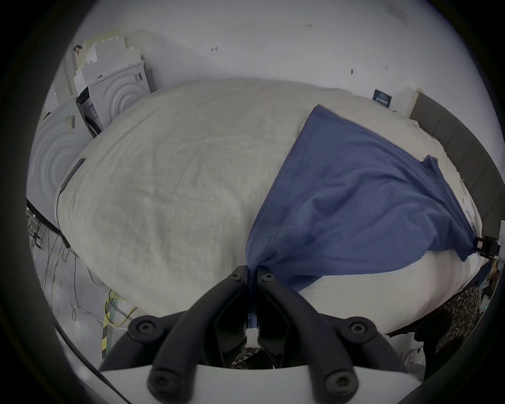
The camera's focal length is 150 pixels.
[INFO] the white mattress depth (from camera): 19 centimeters
